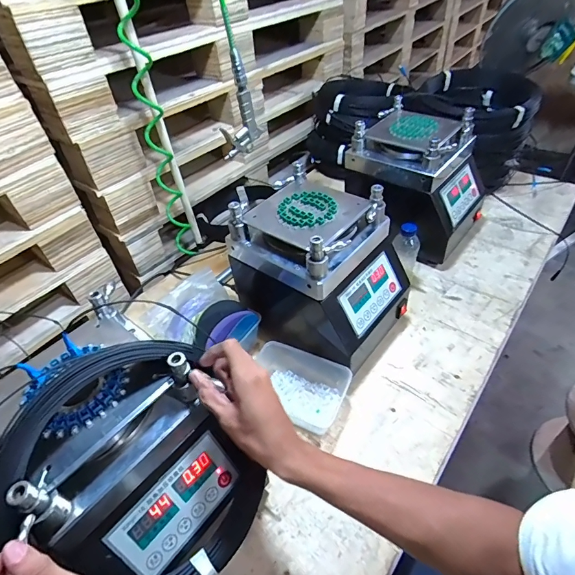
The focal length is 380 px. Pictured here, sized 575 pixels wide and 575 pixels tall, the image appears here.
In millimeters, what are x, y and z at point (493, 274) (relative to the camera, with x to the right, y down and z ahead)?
(485, -31, 897)

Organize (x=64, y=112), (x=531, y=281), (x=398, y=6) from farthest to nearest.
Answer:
(x=398, y=6)
(x=531, y=281)
(x=64, y=112)

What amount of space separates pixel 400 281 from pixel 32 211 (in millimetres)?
759

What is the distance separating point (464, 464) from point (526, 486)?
0.20 meters

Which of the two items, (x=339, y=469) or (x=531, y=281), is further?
(x=531, y=281)

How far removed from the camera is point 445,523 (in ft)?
1.21

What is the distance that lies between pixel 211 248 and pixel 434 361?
65.5cm

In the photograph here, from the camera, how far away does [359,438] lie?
0.65 m

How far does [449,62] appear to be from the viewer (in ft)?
6.75

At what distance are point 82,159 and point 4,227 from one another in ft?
0.77

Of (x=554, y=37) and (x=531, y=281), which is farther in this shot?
(x=554, y=37)

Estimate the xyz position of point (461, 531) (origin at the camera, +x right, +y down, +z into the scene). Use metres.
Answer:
(0.166, 0.233, 0.363)

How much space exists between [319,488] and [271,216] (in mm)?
432

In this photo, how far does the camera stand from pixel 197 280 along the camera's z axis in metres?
0.77

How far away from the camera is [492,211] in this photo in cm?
105.3

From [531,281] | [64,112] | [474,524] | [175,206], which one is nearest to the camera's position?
[474,524]

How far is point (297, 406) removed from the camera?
68.9 centimetres

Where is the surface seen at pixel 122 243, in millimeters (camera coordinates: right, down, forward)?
(-421, -113, 971)

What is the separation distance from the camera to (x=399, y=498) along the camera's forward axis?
1.249 ft

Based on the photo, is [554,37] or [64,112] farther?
[554,37]

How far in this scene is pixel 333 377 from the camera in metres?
0.73

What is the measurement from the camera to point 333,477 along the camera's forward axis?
38.7 cm

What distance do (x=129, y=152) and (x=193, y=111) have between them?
1.052 ft
